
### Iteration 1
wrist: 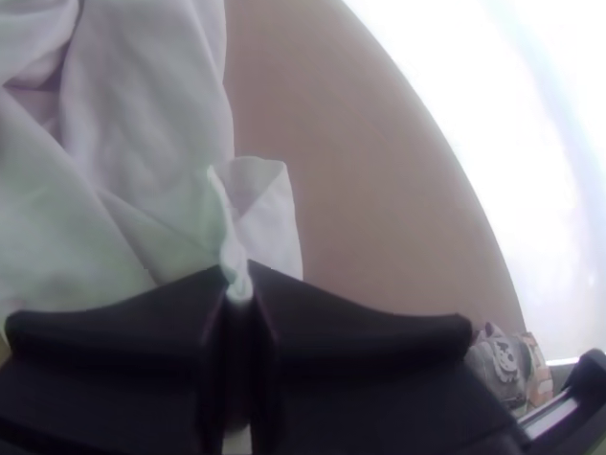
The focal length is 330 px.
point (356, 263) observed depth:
28 cm

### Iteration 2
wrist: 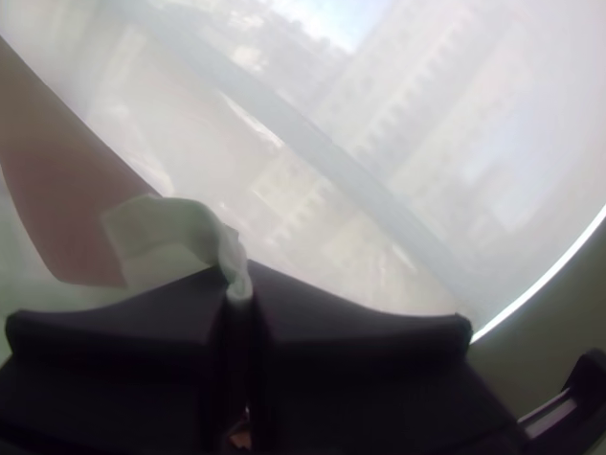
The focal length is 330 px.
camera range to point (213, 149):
69 cm
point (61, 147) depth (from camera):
41 cm

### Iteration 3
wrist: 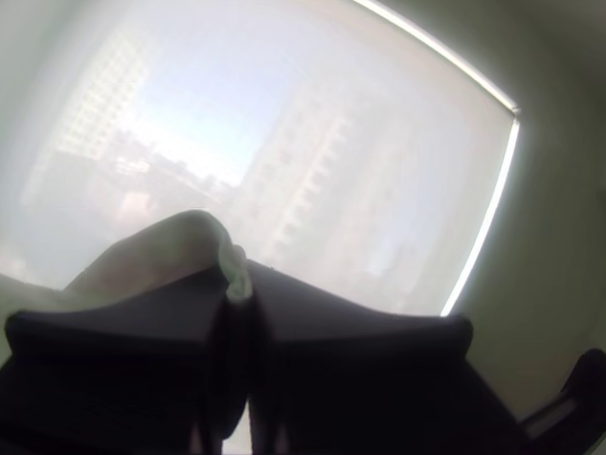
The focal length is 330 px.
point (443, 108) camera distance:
82 cm
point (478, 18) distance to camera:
81 cm
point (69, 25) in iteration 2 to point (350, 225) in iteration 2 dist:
91 cm
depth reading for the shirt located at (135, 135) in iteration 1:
18 cm
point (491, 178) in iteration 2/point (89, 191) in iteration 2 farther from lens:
point (491, 178) in iteration 2
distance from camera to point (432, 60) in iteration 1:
51 cm
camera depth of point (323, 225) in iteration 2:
72 cm
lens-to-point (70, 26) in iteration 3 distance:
64 cm
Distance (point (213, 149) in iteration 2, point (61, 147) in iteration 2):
34 cm
